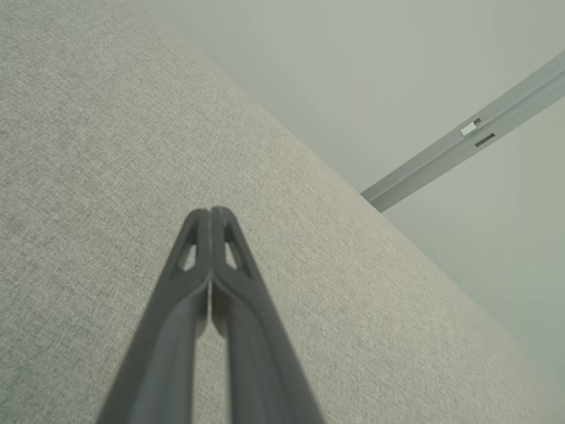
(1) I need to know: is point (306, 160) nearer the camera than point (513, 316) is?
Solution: yep
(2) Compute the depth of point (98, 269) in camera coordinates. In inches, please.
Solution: 6.8 in
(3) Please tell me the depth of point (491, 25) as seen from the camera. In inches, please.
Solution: 26.7 in
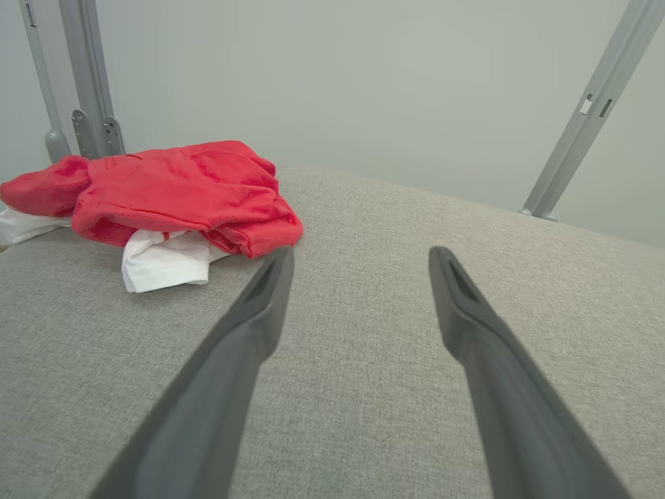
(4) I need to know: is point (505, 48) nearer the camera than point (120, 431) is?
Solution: nope
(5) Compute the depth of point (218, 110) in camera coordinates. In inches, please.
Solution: 28.8 in
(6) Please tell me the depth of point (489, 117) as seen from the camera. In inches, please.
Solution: 25.7 in
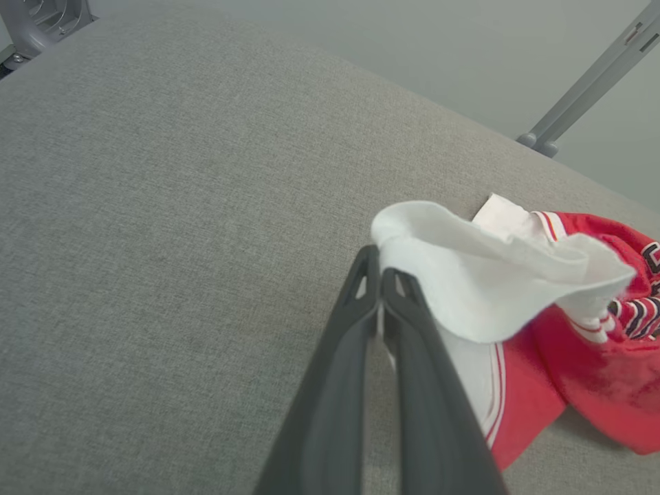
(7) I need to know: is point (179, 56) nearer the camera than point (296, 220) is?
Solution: nope
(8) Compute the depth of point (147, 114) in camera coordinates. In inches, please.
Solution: 10.2 in
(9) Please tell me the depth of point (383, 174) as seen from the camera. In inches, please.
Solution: 11.2 in
